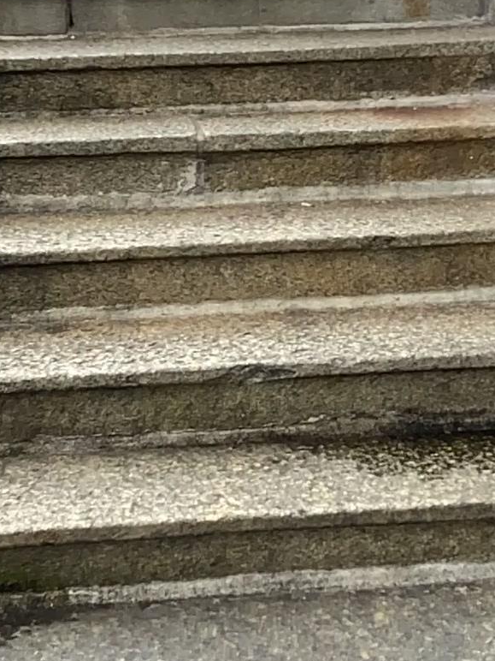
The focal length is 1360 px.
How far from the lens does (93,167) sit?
10.8 ft

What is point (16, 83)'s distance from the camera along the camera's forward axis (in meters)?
3.54

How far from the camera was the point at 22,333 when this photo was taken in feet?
9.41

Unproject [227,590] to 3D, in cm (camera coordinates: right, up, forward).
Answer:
(-4, -47, 251)

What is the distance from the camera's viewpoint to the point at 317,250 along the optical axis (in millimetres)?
3157

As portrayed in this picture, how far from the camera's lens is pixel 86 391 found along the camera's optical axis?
9.17 ft

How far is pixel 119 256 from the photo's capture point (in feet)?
10.1

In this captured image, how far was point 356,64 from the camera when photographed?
12.2 feet

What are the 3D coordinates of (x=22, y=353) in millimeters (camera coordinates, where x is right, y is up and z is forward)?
(-462, -45, 2817)

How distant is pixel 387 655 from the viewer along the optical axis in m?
2.34

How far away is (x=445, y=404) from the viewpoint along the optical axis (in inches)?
110
